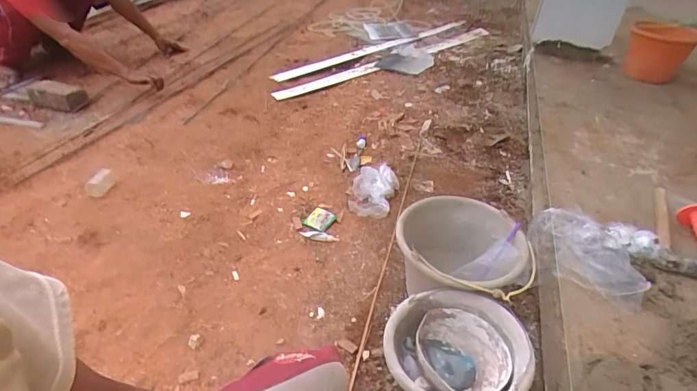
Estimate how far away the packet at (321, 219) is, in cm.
128.5
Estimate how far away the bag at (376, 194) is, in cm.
133.8
